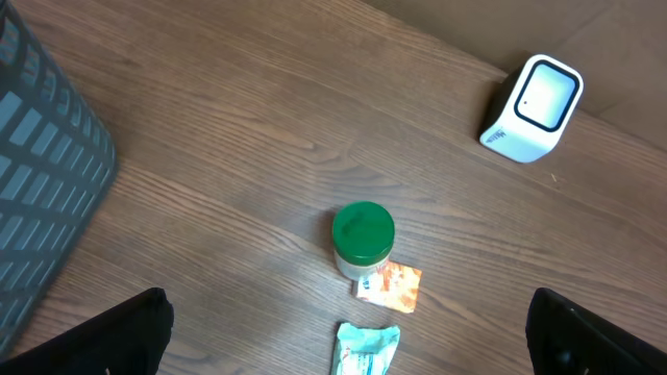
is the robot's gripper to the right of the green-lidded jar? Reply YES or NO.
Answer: NO.
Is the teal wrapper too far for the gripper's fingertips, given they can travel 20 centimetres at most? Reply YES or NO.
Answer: YES.
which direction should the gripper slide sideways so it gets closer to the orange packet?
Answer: Right.
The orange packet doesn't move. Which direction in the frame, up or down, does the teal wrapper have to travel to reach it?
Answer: Up.
